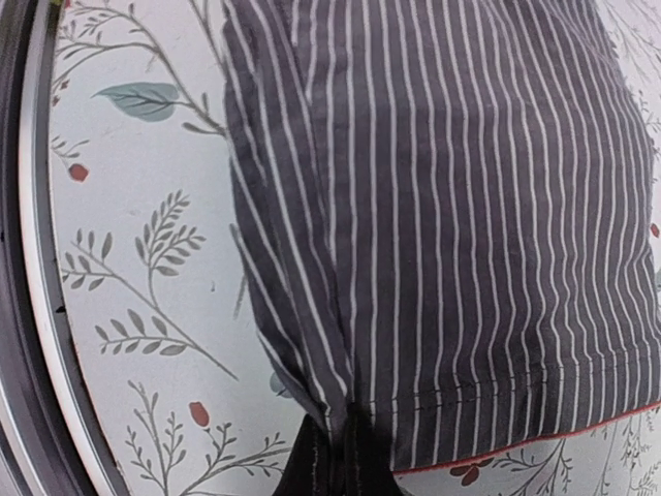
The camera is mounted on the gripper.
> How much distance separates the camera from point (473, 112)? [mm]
105
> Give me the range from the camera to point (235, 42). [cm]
10
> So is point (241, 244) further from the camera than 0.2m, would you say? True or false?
false
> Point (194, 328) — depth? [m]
0.10
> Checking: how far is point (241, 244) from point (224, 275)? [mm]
10
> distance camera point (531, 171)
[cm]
10
